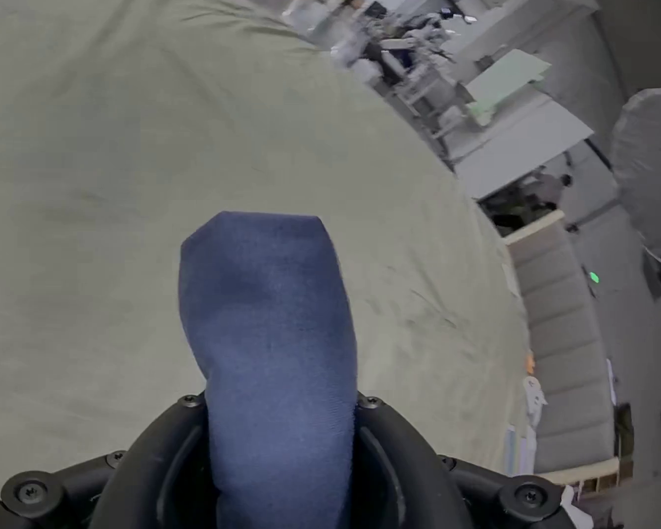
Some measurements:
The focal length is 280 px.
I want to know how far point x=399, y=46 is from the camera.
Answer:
308.0 cm
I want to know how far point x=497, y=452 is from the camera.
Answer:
50.4 cm
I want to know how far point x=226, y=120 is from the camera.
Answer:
29.7 cm
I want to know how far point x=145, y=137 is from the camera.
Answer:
21.1 cm
